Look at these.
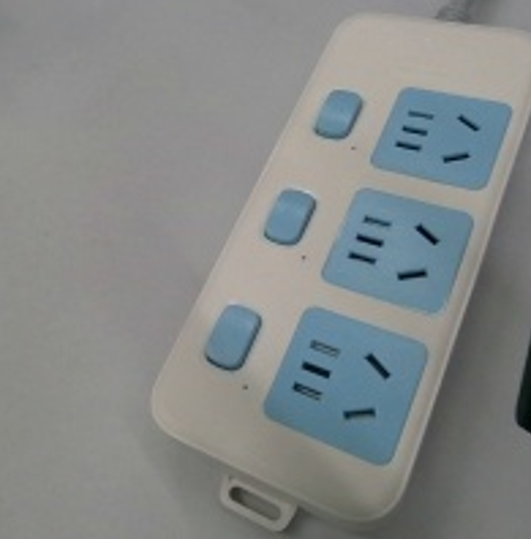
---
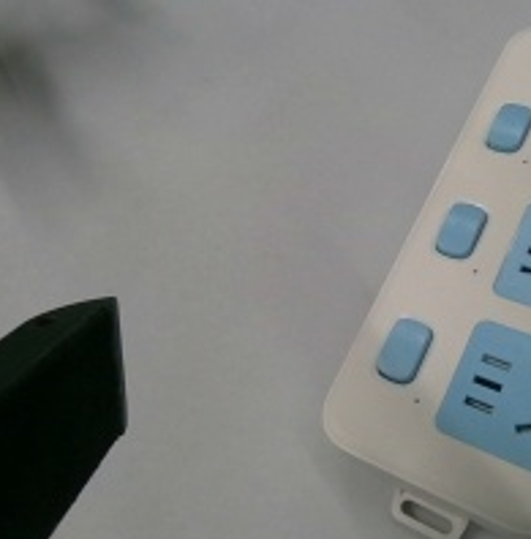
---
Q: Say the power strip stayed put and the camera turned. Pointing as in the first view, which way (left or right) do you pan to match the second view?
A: Left.
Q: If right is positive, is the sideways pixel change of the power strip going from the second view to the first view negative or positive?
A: Negative.
